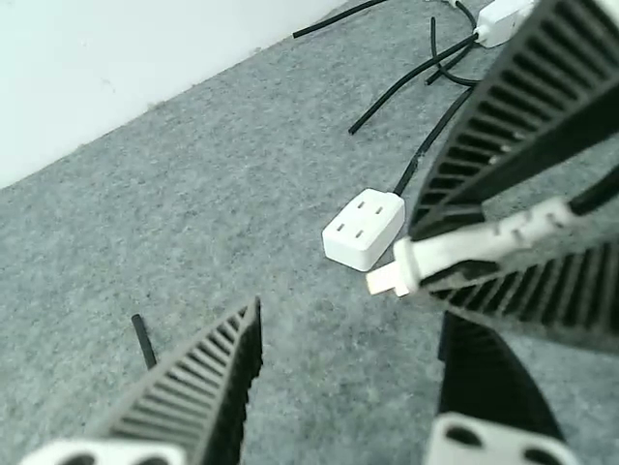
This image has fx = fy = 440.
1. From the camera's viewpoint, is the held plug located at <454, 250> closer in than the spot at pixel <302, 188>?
Yes
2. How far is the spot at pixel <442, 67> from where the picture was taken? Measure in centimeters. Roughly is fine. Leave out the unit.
35
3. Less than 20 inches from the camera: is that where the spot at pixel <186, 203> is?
Yes
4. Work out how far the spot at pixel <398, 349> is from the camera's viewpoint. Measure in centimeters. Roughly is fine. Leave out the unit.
22
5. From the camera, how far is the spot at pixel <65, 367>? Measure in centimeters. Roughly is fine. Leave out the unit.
26
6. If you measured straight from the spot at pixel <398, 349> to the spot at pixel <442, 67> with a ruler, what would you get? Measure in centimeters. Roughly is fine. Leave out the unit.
24
